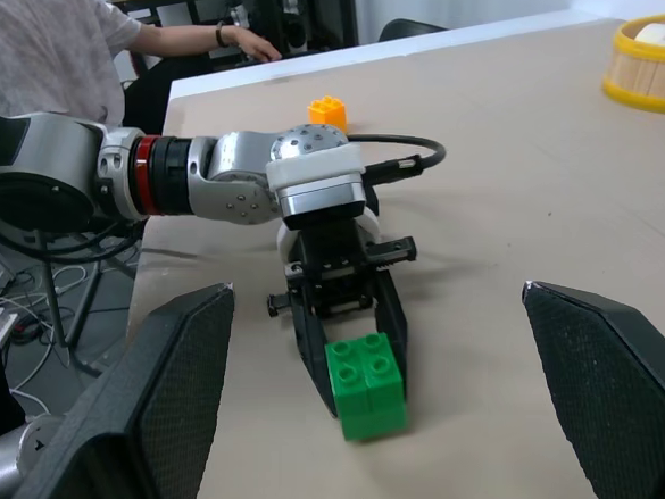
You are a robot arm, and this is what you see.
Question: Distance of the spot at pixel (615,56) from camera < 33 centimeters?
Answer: no

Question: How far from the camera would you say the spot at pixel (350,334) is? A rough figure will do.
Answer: In camera coordinates, the spot at pixel (350,334) has a depth of 29 centimeters.

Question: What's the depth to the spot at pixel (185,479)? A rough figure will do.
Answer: Measured from the camera, the spot at pixel (185,479) is 7 centimeters away.

